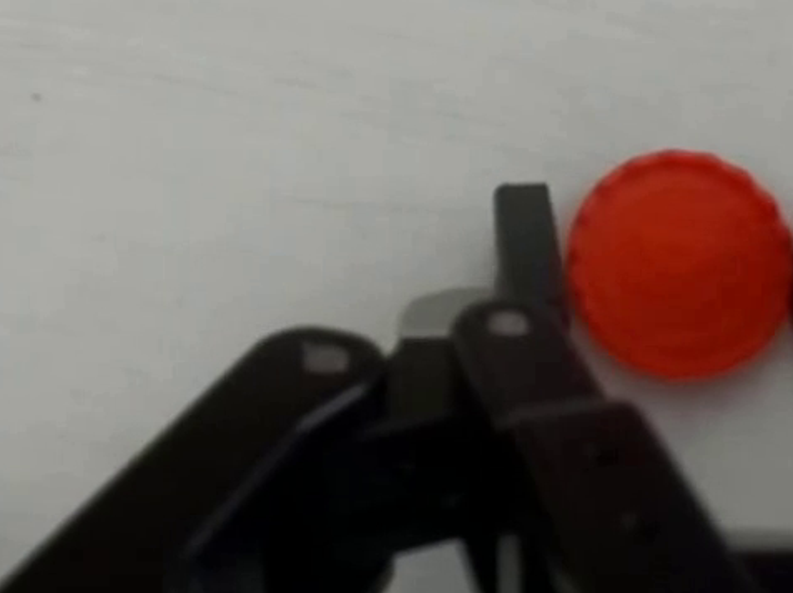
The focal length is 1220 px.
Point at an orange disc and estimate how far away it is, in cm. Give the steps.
Position in the image: (680, 248)
Edges: (679, 151), (679, 379)
Size in pixels = 379 - 151 = 228 px
Actual size: about 3.1 cm
Distance = focal length * actual size / size in pixels = 1220 * 3.1 / 228 = 16.6 cm
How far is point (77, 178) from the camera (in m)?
0.177
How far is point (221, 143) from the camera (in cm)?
17.9
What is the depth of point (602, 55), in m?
0.183
